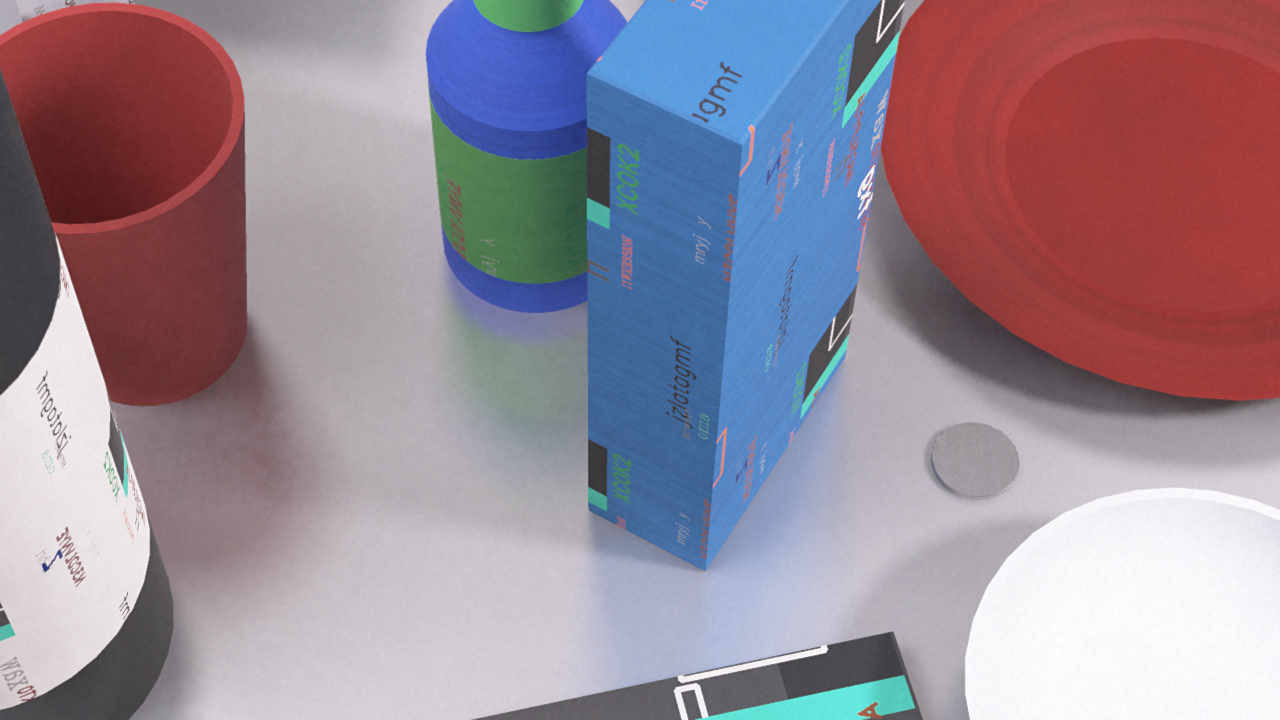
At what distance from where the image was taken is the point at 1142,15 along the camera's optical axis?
28.48 inches

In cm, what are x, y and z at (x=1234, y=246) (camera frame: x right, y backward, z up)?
(18.0, -67.5, 3.4)

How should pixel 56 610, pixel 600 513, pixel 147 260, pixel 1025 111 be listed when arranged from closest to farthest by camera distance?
pixel 56 610 → pixel 147 260 → pixel 600 513 → pixel 1025 111

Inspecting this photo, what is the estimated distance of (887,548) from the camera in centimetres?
61.9

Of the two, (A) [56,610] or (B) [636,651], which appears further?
(B) [636,651]

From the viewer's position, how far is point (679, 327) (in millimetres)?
527

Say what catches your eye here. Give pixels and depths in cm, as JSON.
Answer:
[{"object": "box", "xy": [723, 246], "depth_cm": 49.2}, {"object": "coin", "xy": [975, 461], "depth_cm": 63.3}]

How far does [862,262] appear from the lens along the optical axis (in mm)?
674

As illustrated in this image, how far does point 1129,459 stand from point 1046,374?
36mm

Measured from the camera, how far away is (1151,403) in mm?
648

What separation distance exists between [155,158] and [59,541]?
0.162m

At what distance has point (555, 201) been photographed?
2.030 feet

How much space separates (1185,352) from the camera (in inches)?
25.29

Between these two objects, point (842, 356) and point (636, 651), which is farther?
point (842, 356)

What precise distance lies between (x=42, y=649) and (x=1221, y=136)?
15.38 inches

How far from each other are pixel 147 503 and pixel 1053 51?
318 mm

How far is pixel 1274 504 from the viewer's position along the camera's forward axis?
0.629 meters

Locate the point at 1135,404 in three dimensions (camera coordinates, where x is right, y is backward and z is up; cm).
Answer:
(14.4, -64.7, -1.3)
